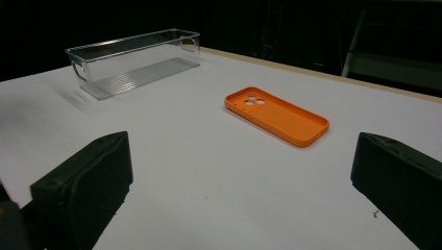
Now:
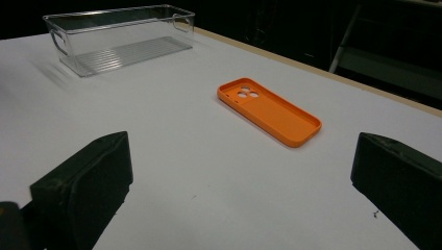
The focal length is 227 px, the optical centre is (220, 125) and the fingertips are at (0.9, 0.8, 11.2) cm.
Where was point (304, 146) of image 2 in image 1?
[312, 145]
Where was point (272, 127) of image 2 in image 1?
[279, 129]
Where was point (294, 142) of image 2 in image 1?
[302, 141]
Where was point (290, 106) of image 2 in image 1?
[296, 109]
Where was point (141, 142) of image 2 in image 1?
[151, 151]
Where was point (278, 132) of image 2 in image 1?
[286, 134]
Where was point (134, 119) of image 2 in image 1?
[146, 132]
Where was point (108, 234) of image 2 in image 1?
[113, 237]
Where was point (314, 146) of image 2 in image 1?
[323, 144]
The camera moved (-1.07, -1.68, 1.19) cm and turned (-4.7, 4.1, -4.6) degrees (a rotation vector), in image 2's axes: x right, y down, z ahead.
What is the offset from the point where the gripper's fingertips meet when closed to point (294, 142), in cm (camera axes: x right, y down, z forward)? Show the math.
In image 1: (302, 141)
Lens distortion: small
Without the rotation = (302, 141) rotated by (4.7, -4.1, 4.6) degrees = (283, 128)
Parallax in y = 128 - 142 = -14 px
Pixels from centre = 128 - 125 = 3 px
Depth = (focal length * move down - pixels from centre * move ahead) / parallax = (227 * (-1.68) - 3 * 1.19) / (-14) = (-381.36 - 3.57) / (-14) = -384.93 / (-14) = 27.5 cm
Right of the camera = (x - centre x) * depth / focal length = (294 - 220) * 27.5 / 227 = 9.0 cm
Down from the camera = (y - centre y) * depth / focal length = (142 - 125) * 27.5 / 227 = 2.1 cm
Offset = (right, down, depth) - fingertips = (9.0, 2.1, 27.5) - (0.9, 0.8, 11.2) = (8.1, 1.3, 16.3) cm
Between the fingers? no
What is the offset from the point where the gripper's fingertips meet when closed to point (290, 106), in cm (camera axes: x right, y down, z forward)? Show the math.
In image 1: (296, 109)
Lens distortion: small
Without the rotation = (296, 109) rotated by (4.7, -4.1, 4.6) degrees = (281, 96)
Parallax in y = 96 - 106 = -10 px
Pixels from centre = 96 - 125 = -29 px
Depth = (focal length * move down - pixels from centre * move ahead) / parallax = (227 * (-1.68) - (-29) * 1.19) / (-10) = (-381.36 - (-34.51)) / (-10) = -346.85 / (-10) = 34.7 cm
Right of the camera = (x - centre x) * depth / focal length = (290 - 220) * 34.7 / 227 = 10.7 cm
Down from the camera = (y - centre y) * depth / focal length = (106 - 125) * 34.7 / 227 = -2.9 cm
Offset = (right, down, depth) - fingertips = (10.7, -2.9, 34.7) - (0.9, 0.8, 11.2) = (9.8, -3.7, 23.5) cm
Between the fingers? no
